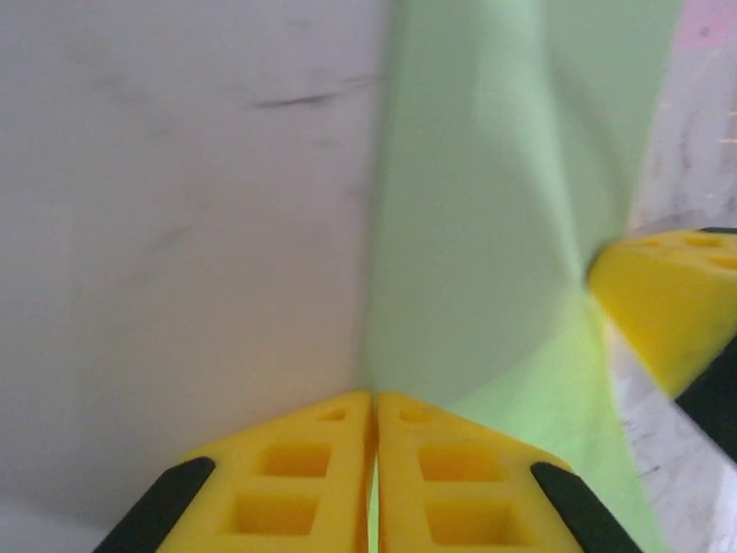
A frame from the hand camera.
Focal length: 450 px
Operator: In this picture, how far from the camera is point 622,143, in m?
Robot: roughly 0.126 m
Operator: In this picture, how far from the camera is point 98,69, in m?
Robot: roughly 0.053 m
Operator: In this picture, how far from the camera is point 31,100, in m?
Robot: roughly 0.050 m
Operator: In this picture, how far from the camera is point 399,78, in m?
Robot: roughly 0.078 m
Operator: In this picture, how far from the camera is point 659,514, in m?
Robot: roughly 0.245 m
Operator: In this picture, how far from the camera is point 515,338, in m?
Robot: roughly 0.120 m
